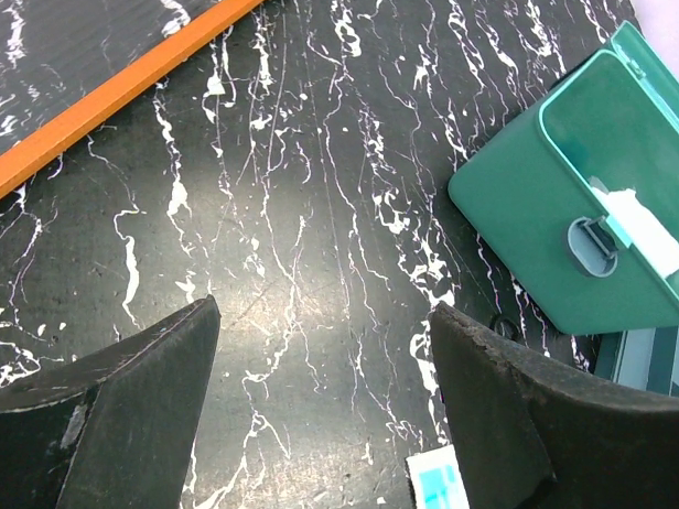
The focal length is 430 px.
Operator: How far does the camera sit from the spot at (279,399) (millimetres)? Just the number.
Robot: 314
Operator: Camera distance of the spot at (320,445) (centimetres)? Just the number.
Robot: 31.6
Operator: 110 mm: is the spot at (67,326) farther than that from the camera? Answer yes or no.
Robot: yes
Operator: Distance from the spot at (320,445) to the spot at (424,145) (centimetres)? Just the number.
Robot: 29.7
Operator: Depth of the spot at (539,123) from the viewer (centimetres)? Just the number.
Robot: 32.3
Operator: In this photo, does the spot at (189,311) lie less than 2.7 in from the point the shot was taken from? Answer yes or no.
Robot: no
